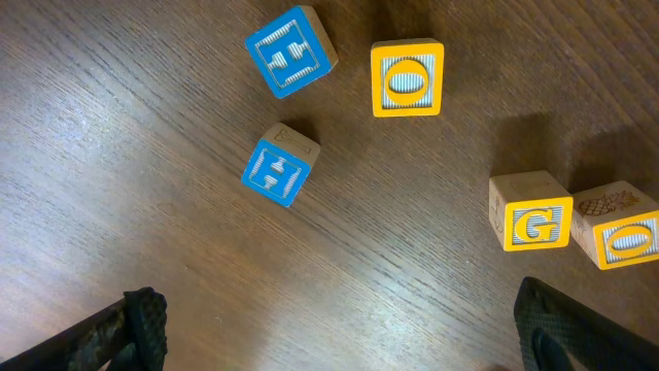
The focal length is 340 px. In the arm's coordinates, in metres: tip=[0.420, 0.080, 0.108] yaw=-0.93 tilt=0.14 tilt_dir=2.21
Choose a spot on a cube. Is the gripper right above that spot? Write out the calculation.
Cube: at (616, 212)
Spot straight below the gripper: (357, 158)
Gap right in the image ≈ 0.131 m
Gap up in the image ≈ -0.010 m
Image right, in the arm's axes = (cos(yaw), sin(yaw)) = (cos(-0.93), sin(-0.93)) = (0.598, -0.802)
Image up, in the arm's axes = (-sin(yaw), cos(yaw)) = (0.802, 0.598)
Move = gap right * image right + gap up * image up = 0.131 * (0.598, -0.802) + (-0.010) * (0.802, 0.598) = (0.070, -0.111) m
Goal = tip + move = (0.420, 0.080) + (0.070, -0.111) = (0.490, -0.031) m
Distance to move = sqrt(0.070^2 + (-0.111)^2) = 0.131 m
Lined up (within 0.02 m)? 0.131 >= 0.02, so no
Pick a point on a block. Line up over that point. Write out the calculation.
Block: at (529, 199)
Spot straight below the gripper: (357, 158)
Gap right in the image ≈ 0.087 m
Gap up in the image ≈ -0.004 m
Image right, in the arm's axes = (cos(yaw), sin(yaw)) = (cos(-0.93), sin(-0.93)) = (0.598, -0.802)
Image up, in the arm's axes = (-sin(yaw), cos(yaw)) = (0.802, 0.598)
Move = gap right * image right + gap up * image up = 0.087 * (0.598, -0.802) + (-0.004) * (0.802, 0.598) = (0.049, -0.072) m
Goal = tip + move = (0.420, 0.080) + (0.049, -0.072) = (0.469, 0.008) m
Distance to move = sqrt(0.049^2 + (-0.072)^2) = 0.087 m
Lined up before the move (within 0.02 m)? 0.087 >= 0.02, so no
